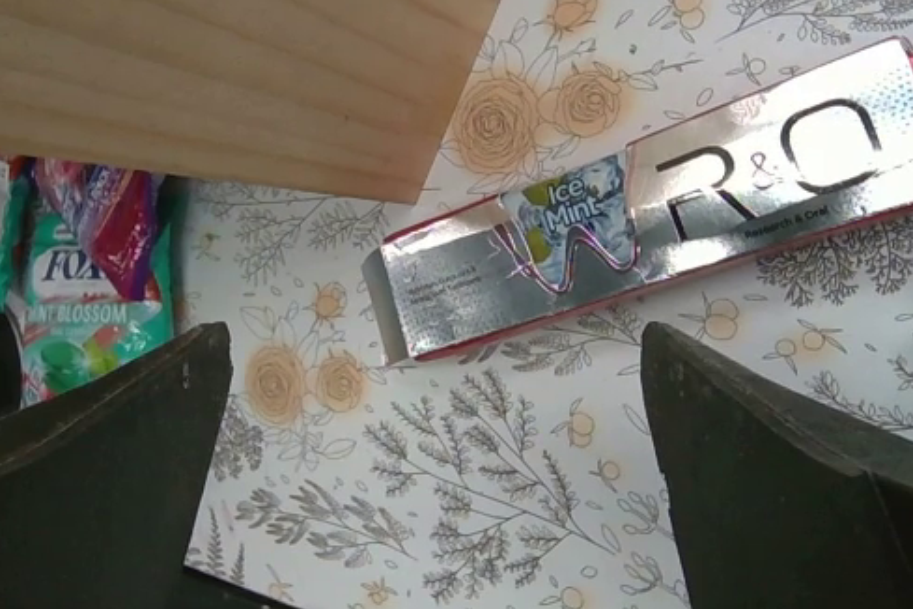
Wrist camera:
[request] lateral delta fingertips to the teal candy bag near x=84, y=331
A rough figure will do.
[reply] 19cm to the left.
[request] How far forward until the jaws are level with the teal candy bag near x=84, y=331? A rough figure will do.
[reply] 14cm.
